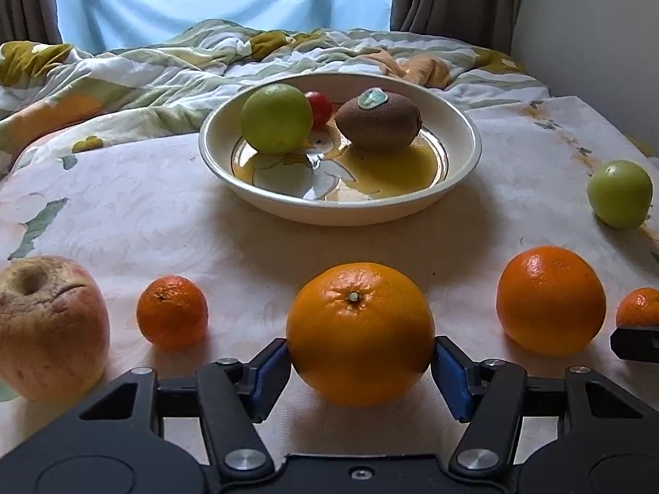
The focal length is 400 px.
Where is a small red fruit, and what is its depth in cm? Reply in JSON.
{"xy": [321, 108], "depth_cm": 29.6}
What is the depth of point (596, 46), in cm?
82.2
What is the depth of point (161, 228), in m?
0.229
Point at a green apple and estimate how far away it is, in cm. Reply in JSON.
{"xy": [620, 184], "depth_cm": 23.4}
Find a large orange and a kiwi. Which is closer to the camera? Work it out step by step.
Large orange: pixel (359, 327), depth ≈ 12.3 cm
Kiwi: pixel (386, 127), depth ≈ 25.9 cm
Depths: 12.3 < 25.9
Answer: large orange
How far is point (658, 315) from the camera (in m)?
0.164
